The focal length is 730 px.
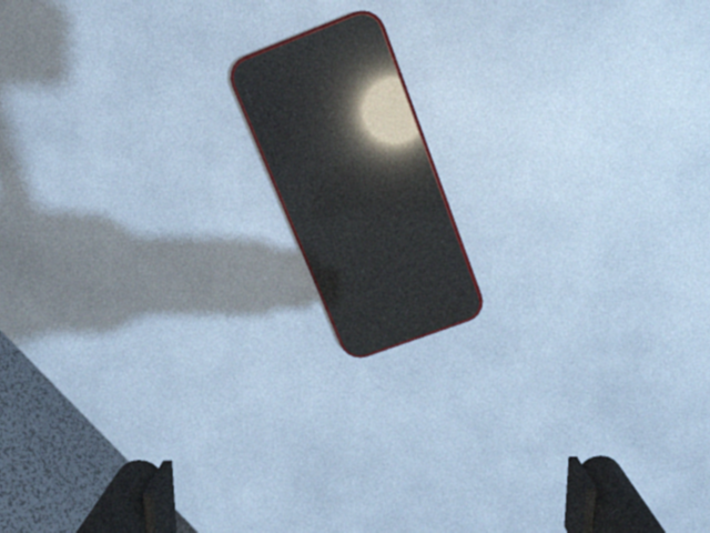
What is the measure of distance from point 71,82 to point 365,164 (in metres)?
0.14

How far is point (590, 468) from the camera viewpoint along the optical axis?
0.17 metres

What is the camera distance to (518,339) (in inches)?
14.37

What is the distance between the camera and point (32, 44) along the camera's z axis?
1.134 ft

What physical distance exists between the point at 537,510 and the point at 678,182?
7.35 inches

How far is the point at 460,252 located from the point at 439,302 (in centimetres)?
2.7

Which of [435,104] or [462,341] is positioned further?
[462,341]

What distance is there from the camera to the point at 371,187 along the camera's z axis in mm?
343

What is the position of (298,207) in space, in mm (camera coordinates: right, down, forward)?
(-26, -28, 348)

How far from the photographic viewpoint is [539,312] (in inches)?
14.20

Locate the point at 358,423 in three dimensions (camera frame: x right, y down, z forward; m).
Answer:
(0.002, 0.082, 0.383)

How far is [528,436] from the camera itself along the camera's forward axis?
37.8 centimetres

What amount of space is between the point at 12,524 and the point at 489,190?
620mm

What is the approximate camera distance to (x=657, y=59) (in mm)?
327

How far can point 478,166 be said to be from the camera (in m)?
0.34

